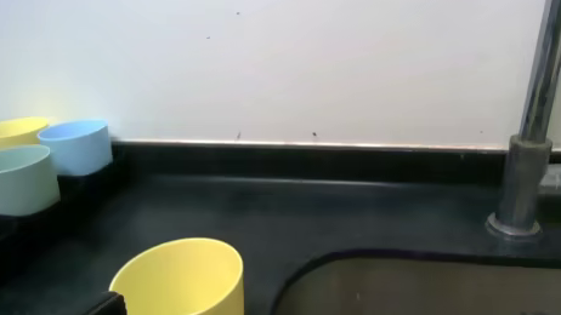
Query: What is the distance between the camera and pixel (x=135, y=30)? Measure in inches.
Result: The camera is 19.9 inches from pixel (x=135, y=30).
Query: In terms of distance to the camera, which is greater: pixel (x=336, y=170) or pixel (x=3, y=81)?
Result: Probably pixel (x=3, y=81).
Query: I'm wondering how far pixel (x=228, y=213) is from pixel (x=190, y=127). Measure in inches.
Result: Roughly 5.8 inches.
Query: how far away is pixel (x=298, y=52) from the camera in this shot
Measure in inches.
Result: 18.6 inches or so.
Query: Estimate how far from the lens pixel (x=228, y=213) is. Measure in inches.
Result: Depth: 17.7 inches.
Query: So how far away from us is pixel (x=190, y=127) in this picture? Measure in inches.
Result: About 21.2 inches.
